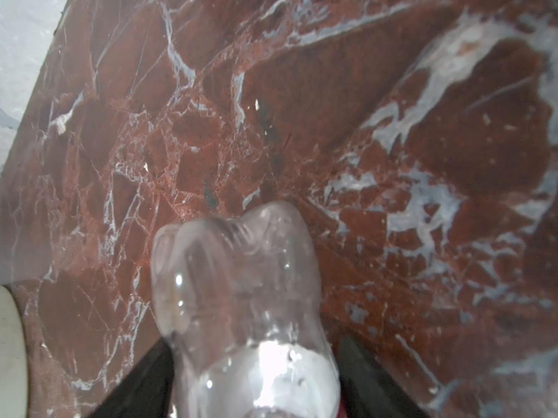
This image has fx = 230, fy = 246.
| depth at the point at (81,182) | 8.5 in |
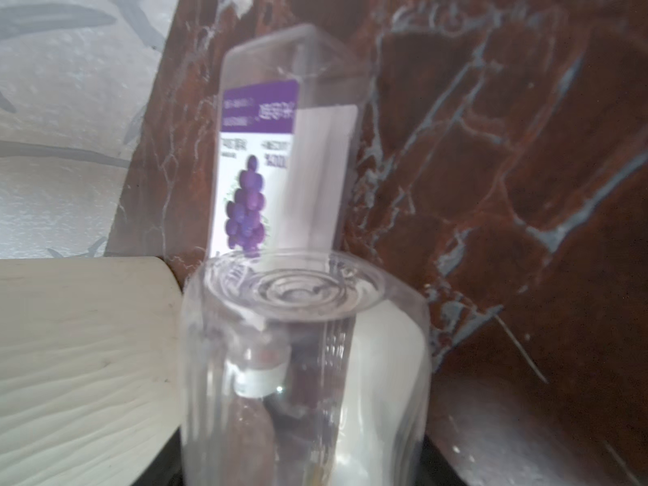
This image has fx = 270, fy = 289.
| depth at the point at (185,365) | 4.4 in |
